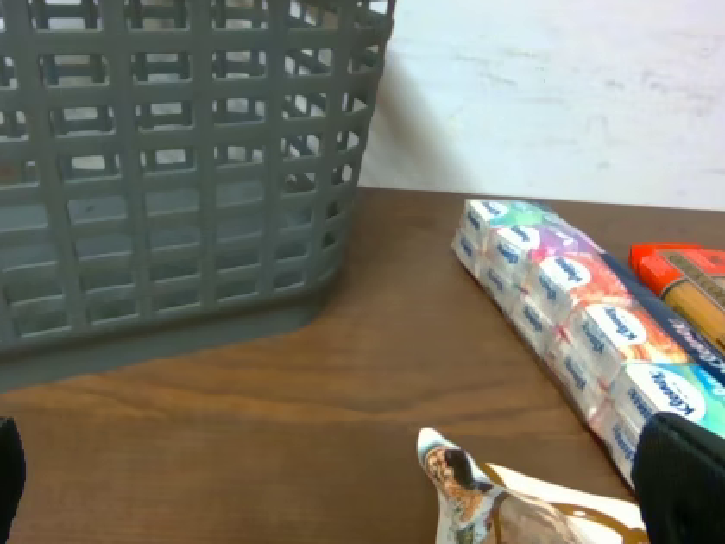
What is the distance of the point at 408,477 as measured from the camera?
299 millimetres

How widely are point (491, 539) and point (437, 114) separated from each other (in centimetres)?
44.8

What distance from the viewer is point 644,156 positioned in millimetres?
616

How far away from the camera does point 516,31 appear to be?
0.547 m

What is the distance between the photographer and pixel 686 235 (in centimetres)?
58.9

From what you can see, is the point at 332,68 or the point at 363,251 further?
the point at 363,251

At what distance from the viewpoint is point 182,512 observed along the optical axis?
10.48 inches

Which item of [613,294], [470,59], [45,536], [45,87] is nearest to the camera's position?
[45,87]

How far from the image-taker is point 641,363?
30.2 centimetres

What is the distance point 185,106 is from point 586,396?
274mm

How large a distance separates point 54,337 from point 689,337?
359mm

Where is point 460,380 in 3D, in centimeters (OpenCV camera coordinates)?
(6.2, 7.0, 36.7)

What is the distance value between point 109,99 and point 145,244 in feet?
0.265

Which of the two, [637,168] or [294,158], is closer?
[294,158]

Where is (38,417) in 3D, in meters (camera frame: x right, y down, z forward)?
(-0.181, 0.081, 0.304)

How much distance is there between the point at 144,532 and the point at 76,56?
0.212m

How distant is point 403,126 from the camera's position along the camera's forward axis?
0.594m

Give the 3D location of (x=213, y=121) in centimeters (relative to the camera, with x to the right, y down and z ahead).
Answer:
(-7.2, -7.2, 26.5)

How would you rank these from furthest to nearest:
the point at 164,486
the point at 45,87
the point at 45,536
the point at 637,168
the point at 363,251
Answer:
the point at 637,168 → the point at 363,251 → the point at 164,486 → the point at 45,536 → the point at 45,87

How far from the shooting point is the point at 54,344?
0.311 m

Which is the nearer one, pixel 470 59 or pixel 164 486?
pixel 164 486

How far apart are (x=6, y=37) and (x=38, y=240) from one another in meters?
0.096

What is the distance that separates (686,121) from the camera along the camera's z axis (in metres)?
0.597
